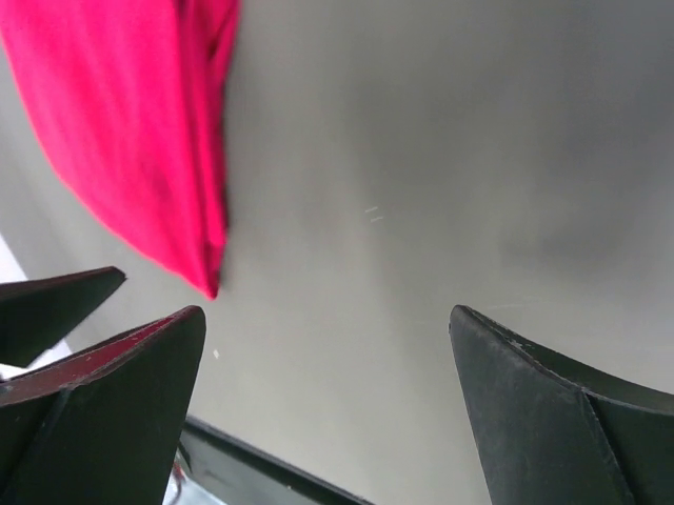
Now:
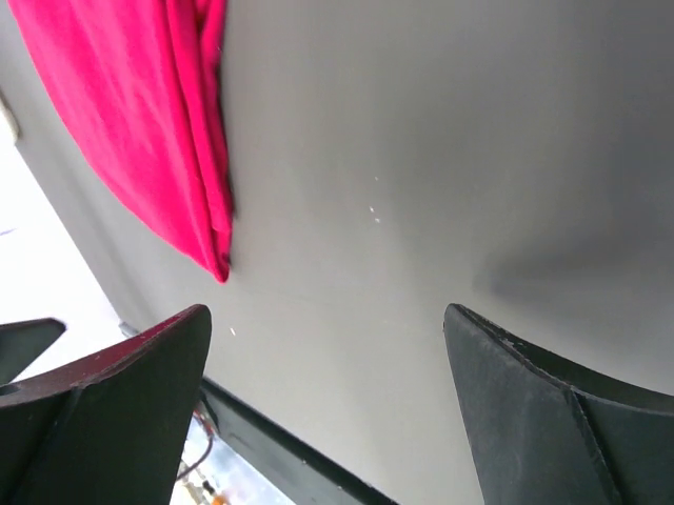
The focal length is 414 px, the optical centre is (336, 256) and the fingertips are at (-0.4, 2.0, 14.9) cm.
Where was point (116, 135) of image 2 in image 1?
[111, 157]
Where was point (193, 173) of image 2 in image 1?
[193, 188]
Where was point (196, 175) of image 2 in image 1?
[196, 190]
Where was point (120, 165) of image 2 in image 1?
[112, 185]
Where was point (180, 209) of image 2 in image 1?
[175, 225]
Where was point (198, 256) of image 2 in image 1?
[189, 272]
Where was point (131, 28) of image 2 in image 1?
[143, 50]
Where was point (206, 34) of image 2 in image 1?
[218, 56]
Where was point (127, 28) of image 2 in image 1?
[139, 50]
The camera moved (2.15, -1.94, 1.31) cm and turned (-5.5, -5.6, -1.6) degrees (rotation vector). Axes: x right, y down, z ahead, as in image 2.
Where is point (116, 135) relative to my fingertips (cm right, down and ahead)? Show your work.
Match in image 1: (111, 157)
Lens distortion: small
With the camera's turn undone = (111, 157) rotated by (5.5, 5.6, 1.6) degrees = (159, 114)
Shift in x = 159 − 116 = 43 px
Pixels from centre = 159 − 336 = -177 px
Depth = (focal length × move right − pixels from centre × move ahead) ÷ shift = (414 × 2.15 − (-177) × 1.31) ÷ 43 = (890.1 − (-231.87)) ÷ 43 = 1121.97 ÷ 43 = 26.1 cm
Right of the camera ≈ -14.1 cm
Down from the camera ≈ -7.7 cm
Offset = (right, down, depth) − fingertips = (-14.1, -7.7, 26.1) − (-0.4, 2.0, 14.9) = (-13.7, -9.7, 11.2) cm
Would closing now pinch that exact spot? no
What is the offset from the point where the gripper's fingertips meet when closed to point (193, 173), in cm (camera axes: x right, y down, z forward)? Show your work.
Match in image 1: (193, 188)
Lens distortion: small
With the camera's turn undone = (193, 188) rotated by (5.5, 5.6, 1.6) degrees = (237, 146)
Shift in x = 237 − 193 = 44 px
Pixels from centre = 237 − 336 = -99 px
Depth = (focal length × move right − pixels from centre × move ahead) ÷ shift = (414 × 2.15 − (-99) × 1.31) ÷ 44 = (890.1 − (-129.69)) ÷ 44 = 1019.79 ÷ 44 = 23.2 cm
Right of the camera = (x − centre x) × depth ÷ focal length = (193 − 336) × 23.2 ÷ 414 = -8.0 cm
Down from the camera = (y − centre y) × depth ÷ focal length = (173 − 256) × 23.2 ÷ 414 = -4.7 cm
Offset = (right, down, depth) − fingertips = (-8.0, -4.7, 23.2) − (-0.4, 2.0, 14.9) = (-7.6, -6.7, 8.3) cm
Would closing now pinch that exact spot? no
